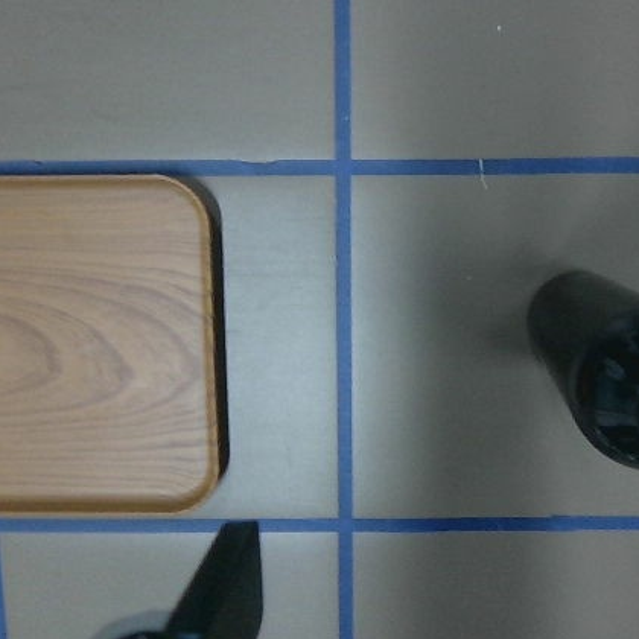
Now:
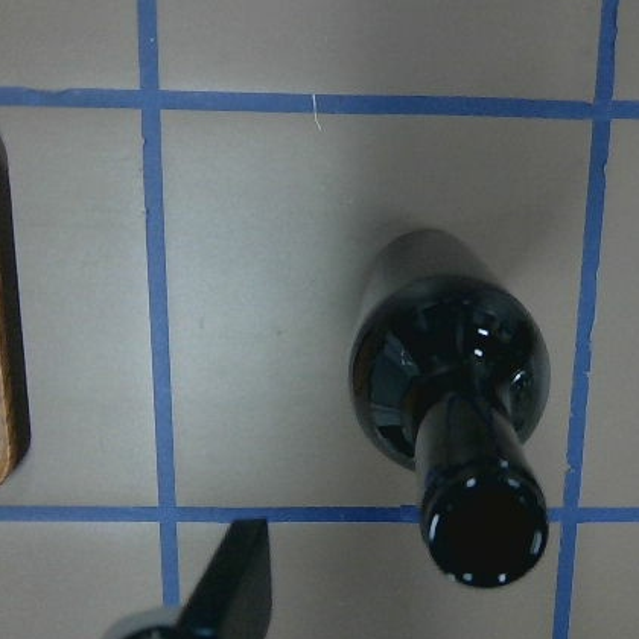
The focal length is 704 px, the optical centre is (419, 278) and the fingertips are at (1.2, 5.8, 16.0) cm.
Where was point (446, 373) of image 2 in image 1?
out of view
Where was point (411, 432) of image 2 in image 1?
out of view
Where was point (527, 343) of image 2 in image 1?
out of view
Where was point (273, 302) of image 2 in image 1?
[442, 335]
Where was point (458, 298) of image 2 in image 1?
out of view
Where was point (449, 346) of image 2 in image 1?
out of view
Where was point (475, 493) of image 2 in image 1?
out of view
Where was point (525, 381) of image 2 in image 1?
out of view
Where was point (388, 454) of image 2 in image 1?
[607, 451]
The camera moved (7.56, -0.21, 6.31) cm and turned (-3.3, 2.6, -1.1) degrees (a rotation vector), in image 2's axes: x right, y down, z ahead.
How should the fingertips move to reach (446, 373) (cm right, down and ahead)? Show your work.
Match in image 1: out of view, so can't triangulate
Depth by eye ~ 22.1 cm
Right of the camera = (x - centre x) * depth / focal length = (446 - 419) * 22.1 / 704 = 0.8 cm
Down from the camera = (y - centre y) * depth / focal length = (373 - 278) * 22.1 / 704 = 3.0 cm
Offset = (right, down, depth) - fingertips = (0.8, 3.0, 22.1) - (1.2, 5.8, 16.0) = (-0.4, -2.8, 6.1) cm
Between the fingers? no
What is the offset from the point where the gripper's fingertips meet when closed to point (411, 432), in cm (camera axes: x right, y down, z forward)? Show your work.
Match in image 1: out of view, so can't triangulate
Depth by eye ~ 22.2 cm
Right of the camera = (x - centre x) * depth / focal length = (411 - 419) * 22.2 / 704 = -0.3 cm
Down from the camera = (y - centre y) * depth / focal length = (432 - 278) * 22.2 / 704 = 4.9 cm
Offset = (right, down, depth) - fingertips = (-0.3, 4.9, 22.2) - (1.2, 5.8, 16.0) = (-1.5, -0.9, 6.2) cm
Between the fingers? no
